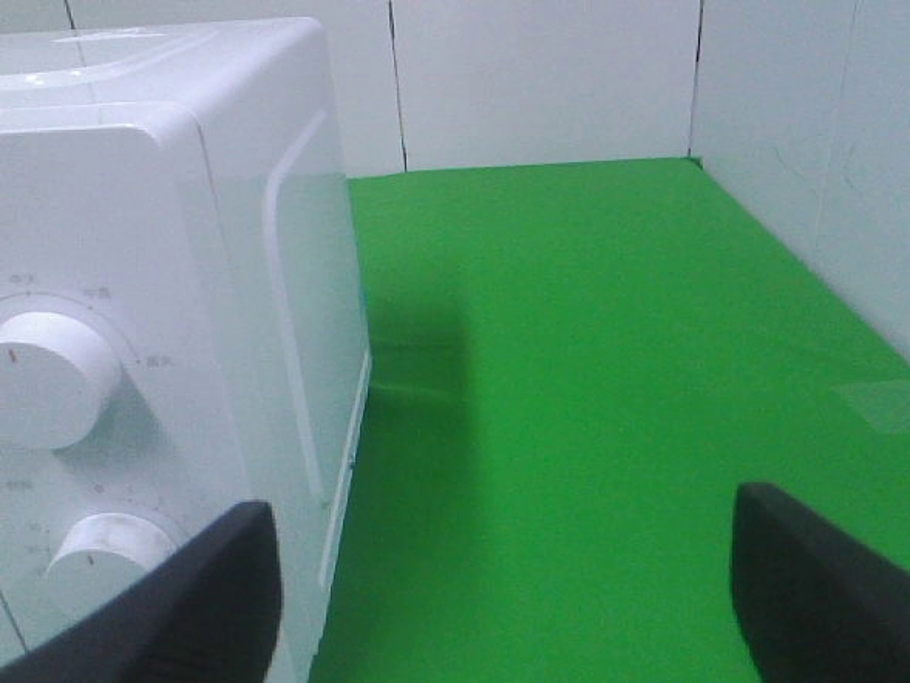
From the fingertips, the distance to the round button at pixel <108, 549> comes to 7.0 in.
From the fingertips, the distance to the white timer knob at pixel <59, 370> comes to 6.1 in.
